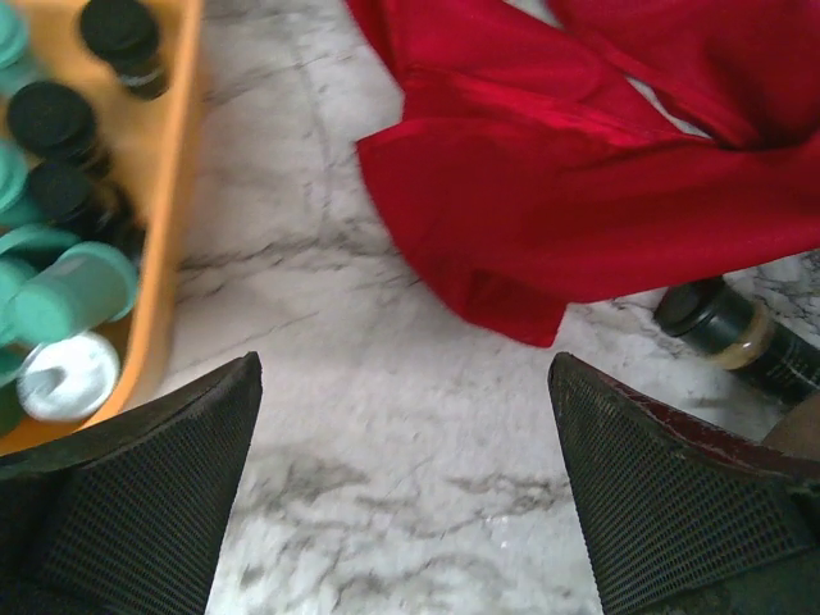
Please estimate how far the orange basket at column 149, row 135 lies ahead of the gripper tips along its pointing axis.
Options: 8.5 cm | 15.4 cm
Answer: 15.4 cm
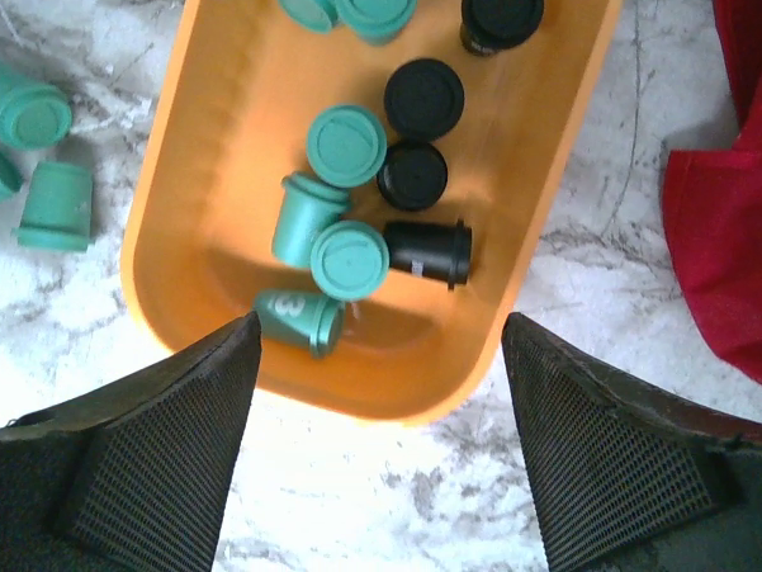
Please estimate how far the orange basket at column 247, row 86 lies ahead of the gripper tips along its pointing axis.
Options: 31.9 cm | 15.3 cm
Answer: 15.3 cm
